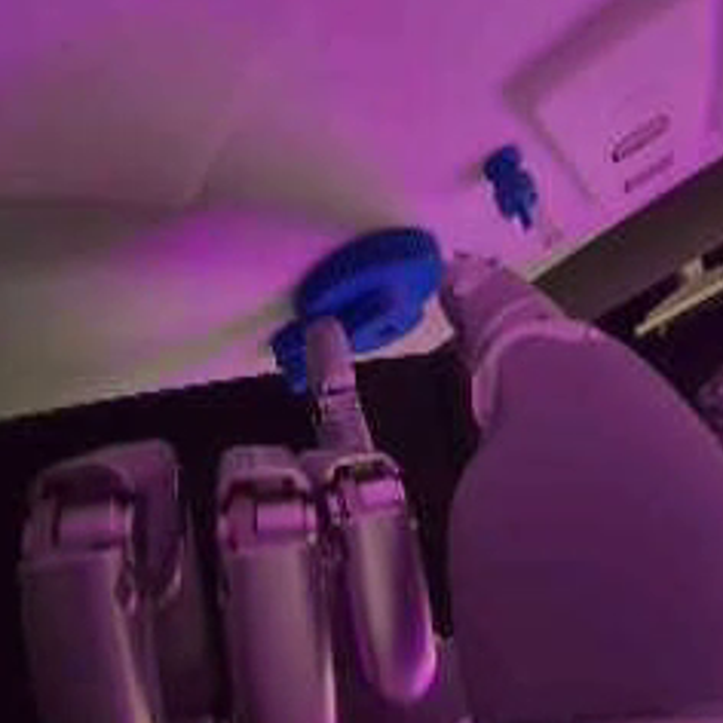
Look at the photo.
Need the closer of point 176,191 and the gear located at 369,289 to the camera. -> The closer one is point 176,191.
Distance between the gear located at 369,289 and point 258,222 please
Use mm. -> Approximately 48 mm.
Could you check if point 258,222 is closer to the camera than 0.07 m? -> nope
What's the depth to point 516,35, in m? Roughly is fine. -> Around 0.08 m.
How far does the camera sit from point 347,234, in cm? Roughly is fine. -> The camera is 13 cm from point 347,234.
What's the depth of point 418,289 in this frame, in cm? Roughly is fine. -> The depth is 15 cm.
